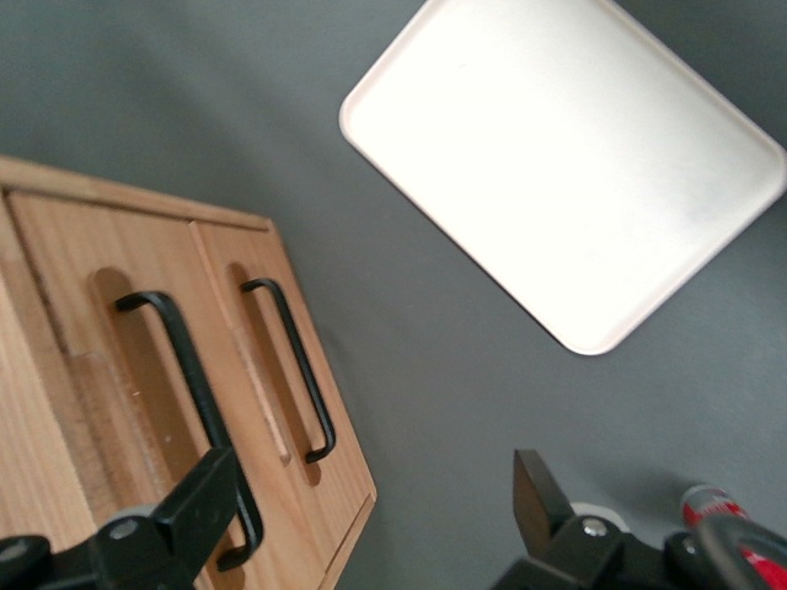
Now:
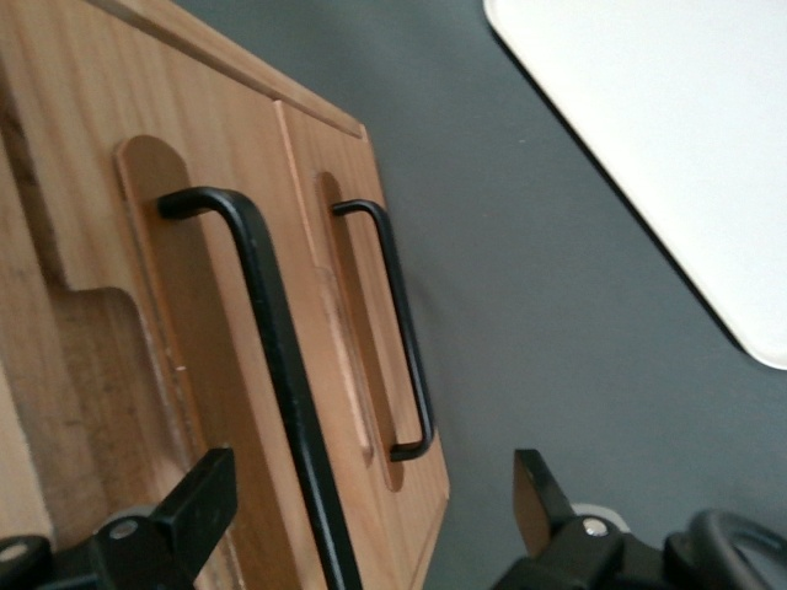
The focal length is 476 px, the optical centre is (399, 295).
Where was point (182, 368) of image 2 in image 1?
[137, 393]
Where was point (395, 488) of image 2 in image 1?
[312, 483]
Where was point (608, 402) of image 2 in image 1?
[481, 402]
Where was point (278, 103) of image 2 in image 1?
[193, 223]
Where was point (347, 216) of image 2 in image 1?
[254, 291]
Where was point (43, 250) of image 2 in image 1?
[58, 336]
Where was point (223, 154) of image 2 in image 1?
[154, 267]
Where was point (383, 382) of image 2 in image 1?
[295, 407]
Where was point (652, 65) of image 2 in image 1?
[463, 156]
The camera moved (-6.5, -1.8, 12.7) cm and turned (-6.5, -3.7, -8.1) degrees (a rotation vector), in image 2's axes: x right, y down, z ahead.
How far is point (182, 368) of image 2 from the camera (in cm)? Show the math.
In image 1: (137, 393)
Lens distortion: small
Without the rotation = (137, 393) rotated by (6.5, 3.7, 8.1) degrees = (172, 302)
Parallax in y = 302 - 368 = -66 px
Pixels from centre = 302 - 295 = 7 px
Depth = (focal length × move down - pixels from centre × move ahead) / parallax = (476 × (-1.8) - 7 × 12.7) / (-66) = (-856.8 - 88.9) / (-66) = -945.7 / (-66) = 14.3 cm
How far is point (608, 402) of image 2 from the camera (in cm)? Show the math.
In image 1: (481, 402)
Lens distortion: small
Without the rotation = (481, 402) rotated by (6.5, 3.7, 8.1) degrees = (499, 360)
Parallax in x = 499 - 608 = -109 px
Pixels from centre = 499 - 399 = 100 px
Depth = (focal length × move right - pixels from centre × move ahead) / parallax = (476 × (-6.5) - 100 × 12.7) / (-109) = (-3094 - 1270) / (-109) = -4364 / (-109) = 40.0 cm
